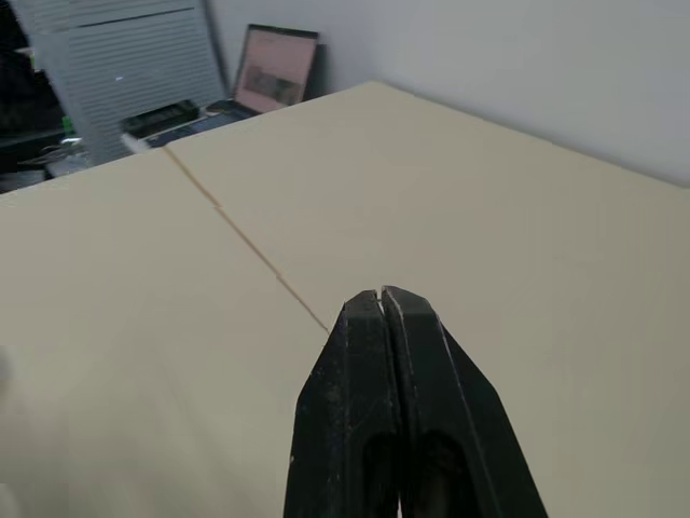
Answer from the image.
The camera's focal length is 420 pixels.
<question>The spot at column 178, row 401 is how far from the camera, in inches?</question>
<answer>Estimated at 11.3in.</answer>
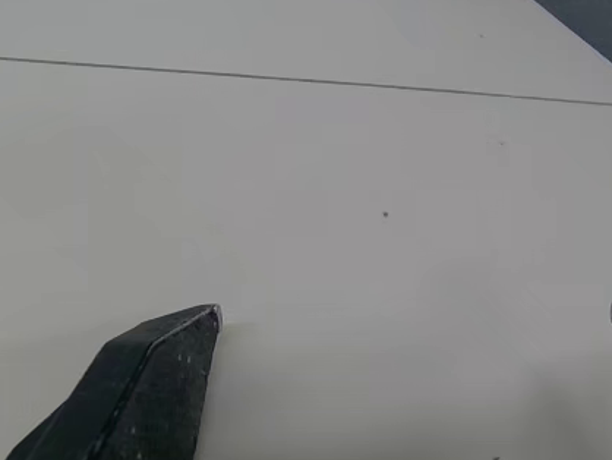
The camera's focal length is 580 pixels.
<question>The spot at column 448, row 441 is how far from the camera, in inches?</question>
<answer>Estimated at 4.0in.</answer>
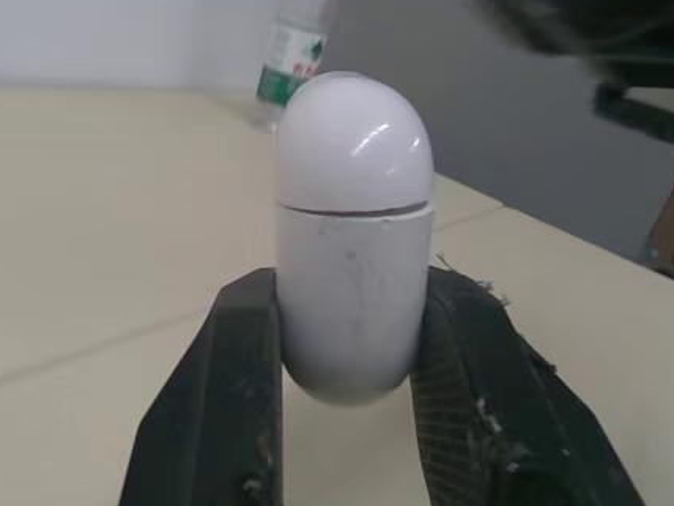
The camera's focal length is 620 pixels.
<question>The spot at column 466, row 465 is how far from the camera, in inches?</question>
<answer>Estimated at 2.6in.</answer>
